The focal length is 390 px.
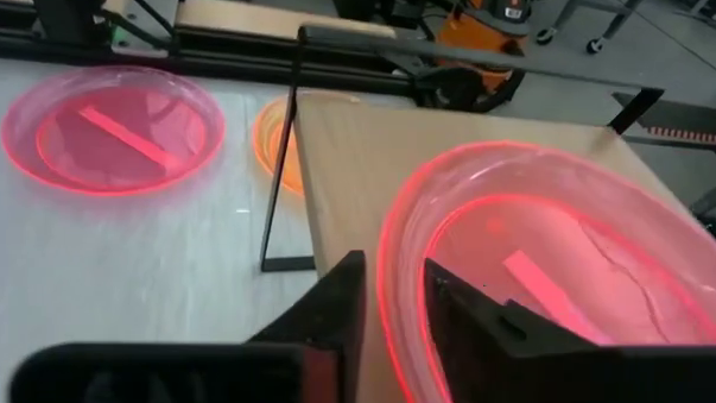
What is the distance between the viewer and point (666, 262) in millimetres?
154

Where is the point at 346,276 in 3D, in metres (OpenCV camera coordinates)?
(-0.003, 0.017, 0.087)

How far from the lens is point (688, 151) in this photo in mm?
2517

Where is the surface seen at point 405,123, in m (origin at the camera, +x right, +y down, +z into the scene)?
(0.022, -0.036, 0.176)

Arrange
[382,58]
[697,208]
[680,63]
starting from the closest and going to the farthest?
[382,58]
[697,208]
[680,63]

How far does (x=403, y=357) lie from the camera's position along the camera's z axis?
103mm

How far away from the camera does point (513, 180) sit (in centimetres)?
15.9

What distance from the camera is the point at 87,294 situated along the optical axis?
0.749ft

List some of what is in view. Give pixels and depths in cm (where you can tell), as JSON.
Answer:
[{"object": "wooden board", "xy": [350, 161], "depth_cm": 15.0}, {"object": "orange plate", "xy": [273, 137]}]

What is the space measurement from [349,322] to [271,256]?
0.22 metres

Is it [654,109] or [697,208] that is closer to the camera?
[697,208]

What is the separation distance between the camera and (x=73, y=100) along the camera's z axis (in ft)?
1.03

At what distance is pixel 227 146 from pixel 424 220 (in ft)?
0.82

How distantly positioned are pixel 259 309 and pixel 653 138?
304.5cm

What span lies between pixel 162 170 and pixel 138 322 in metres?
0.12

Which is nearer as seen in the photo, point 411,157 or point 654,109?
point 411,157

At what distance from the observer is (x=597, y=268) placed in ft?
0.50

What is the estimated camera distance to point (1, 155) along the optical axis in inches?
10.64
